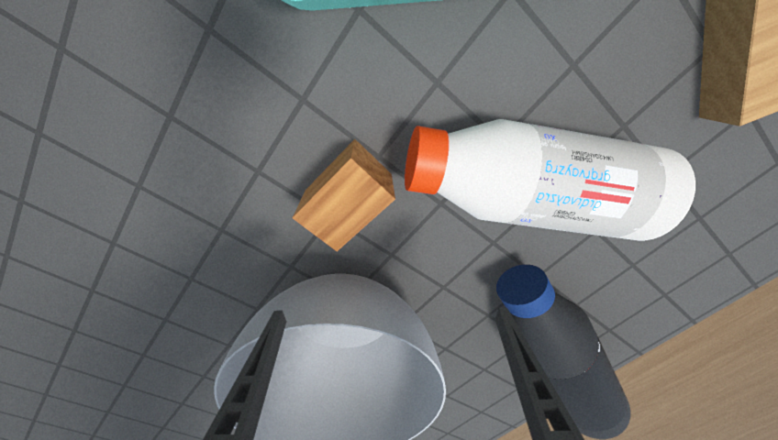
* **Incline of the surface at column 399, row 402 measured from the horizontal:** 78 deg
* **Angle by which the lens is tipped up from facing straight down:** 30 deg
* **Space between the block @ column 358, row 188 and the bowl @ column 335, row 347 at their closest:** 1.9 cm
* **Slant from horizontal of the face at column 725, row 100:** 90 deg
